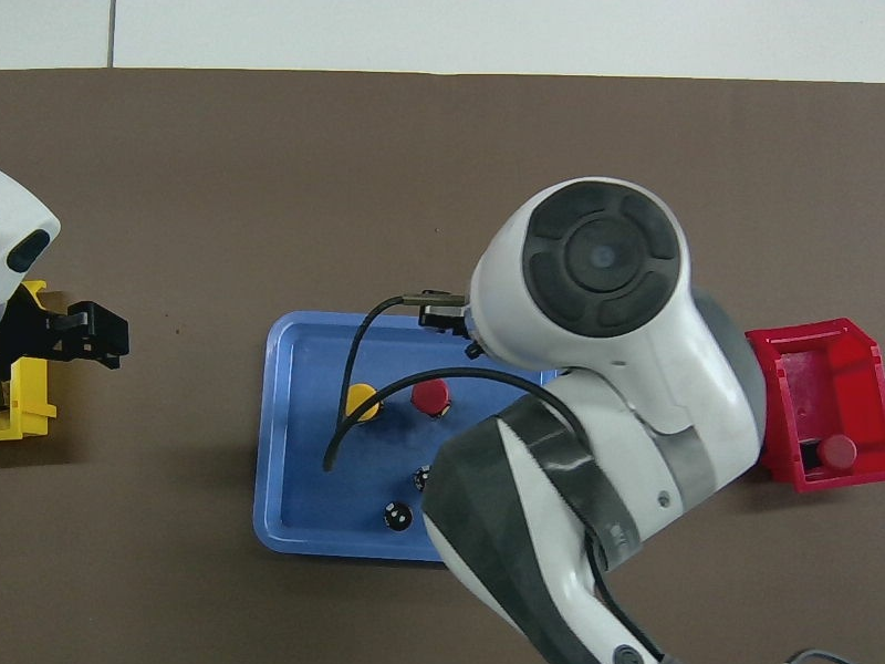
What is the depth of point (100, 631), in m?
0.818
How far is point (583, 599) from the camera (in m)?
0.347
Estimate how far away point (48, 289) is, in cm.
86.4
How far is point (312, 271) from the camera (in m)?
0.880
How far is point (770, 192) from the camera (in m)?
0.882
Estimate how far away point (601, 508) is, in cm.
35.2
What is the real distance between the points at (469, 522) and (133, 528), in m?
0.604
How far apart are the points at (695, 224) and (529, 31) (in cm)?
30.6
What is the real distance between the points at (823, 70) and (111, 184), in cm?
85.1
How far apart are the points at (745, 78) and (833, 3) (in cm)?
15.3
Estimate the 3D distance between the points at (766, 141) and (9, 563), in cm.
98.6
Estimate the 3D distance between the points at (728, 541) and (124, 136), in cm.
83.2
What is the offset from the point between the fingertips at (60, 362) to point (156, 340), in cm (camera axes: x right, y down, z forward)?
0.4, -3.5, 22.0
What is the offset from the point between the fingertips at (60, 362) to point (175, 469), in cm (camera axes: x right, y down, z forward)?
3.2, 11.1, 20.0
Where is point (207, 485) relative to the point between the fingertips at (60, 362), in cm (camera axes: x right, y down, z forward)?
6.9, 12.8, 19.7
